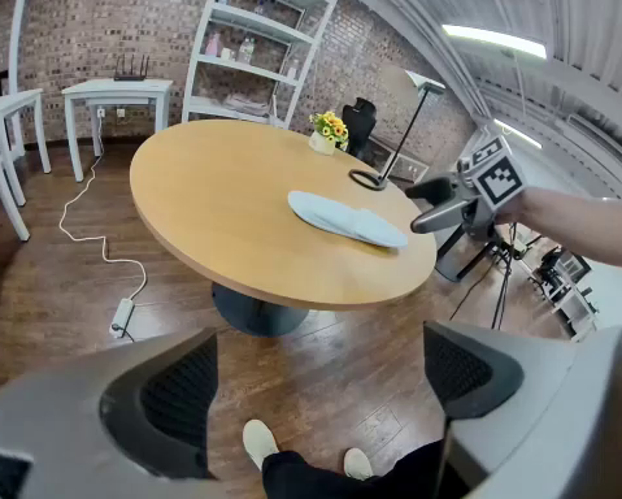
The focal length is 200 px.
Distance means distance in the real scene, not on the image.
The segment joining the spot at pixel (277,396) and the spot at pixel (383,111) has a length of 3.92 m.
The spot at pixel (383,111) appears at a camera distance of 2.79 m.
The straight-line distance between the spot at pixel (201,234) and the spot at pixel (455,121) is 6.14 m.
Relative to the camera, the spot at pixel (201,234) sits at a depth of 0.29 m.
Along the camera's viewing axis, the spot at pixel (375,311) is 1.31 m out.
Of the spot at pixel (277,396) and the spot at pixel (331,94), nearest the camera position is the spot at pixel (277,396).
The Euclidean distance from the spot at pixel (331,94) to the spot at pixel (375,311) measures 2.78 m.
